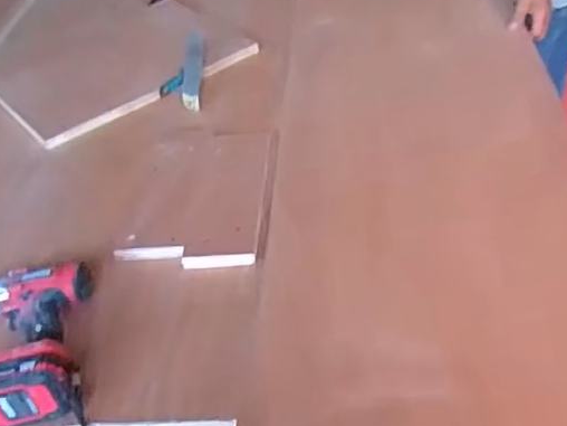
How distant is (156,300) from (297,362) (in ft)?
0.838

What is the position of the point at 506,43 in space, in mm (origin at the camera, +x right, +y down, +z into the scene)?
(396, -302, 1149)

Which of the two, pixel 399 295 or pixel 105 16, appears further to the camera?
pixel 105 16

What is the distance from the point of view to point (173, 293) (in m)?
0.889

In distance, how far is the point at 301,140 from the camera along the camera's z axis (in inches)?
41.42

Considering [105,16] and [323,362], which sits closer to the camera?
[323,362]

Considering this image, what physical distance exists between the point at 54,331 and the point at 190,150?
401 millimetres

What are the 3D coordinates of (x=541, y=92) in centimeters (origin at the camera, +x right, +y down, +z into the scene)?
(42.3, -19.8, 105.5)

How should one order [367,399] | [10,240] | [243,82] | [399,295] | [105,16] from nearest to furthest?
[367,399]
[399,295]
[10,240]
[243,82]
[105,16]

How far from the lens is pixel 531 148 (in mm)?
955

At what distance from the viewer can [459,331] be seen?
731mm

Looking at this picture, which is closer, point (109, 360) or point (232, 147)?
point (109, 360)

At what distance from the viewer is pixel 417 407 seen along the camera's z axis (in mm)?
660

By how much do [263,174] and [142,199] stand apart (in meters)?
0.191

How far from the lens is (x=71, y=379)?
753 millimetres

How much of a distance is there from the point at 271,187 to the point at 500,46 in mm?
494

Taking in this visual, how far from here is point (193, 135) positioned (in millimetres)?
1127

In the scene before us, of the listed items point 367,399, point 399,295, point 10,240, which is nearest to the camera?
point 367,399

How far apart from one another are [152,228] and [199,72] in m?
0.400

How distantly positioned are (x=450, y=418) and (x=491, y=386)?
0.182 feet

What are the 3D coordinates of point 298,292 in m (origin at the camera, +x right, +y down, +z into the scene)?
(0.020, 0.103, 0.854)

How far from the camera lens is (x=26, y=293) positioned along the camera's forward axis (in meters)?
0.849

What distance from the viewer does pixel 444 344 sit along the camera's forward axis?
2.357ft
